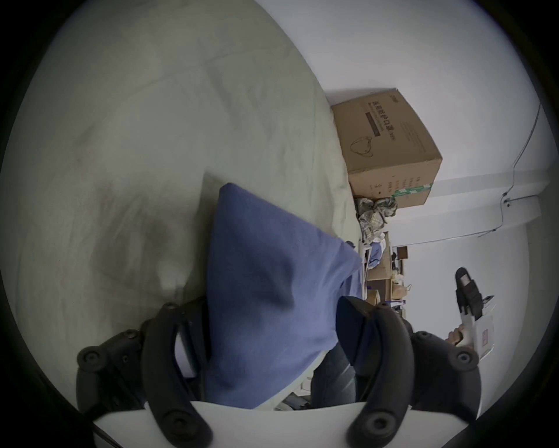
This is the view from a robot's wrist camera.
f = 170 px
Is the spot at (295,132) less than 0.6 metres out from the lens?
Yes
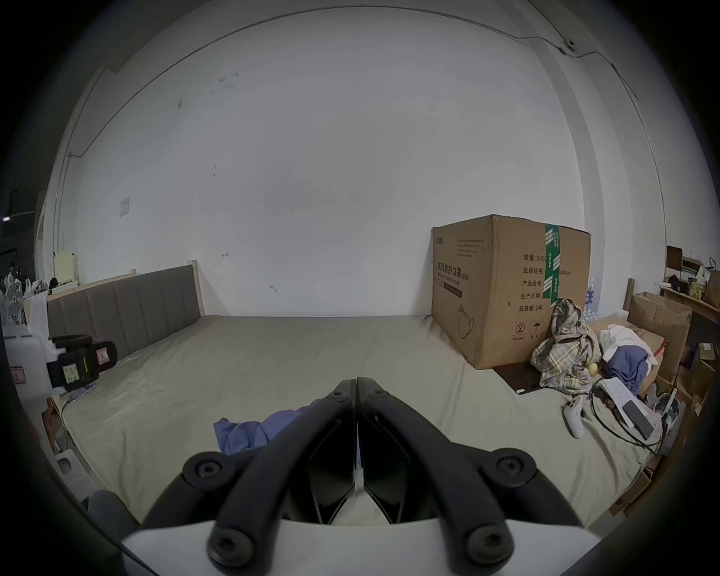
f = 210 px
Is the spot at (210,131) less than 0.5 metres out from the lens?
No
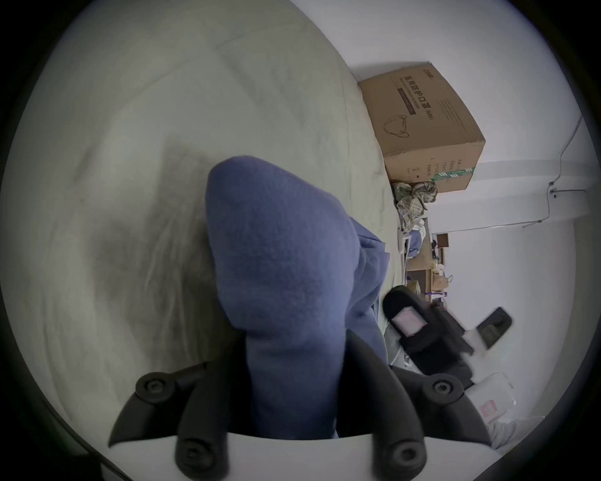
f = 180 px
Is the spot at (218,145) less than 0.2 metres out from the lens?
Yes
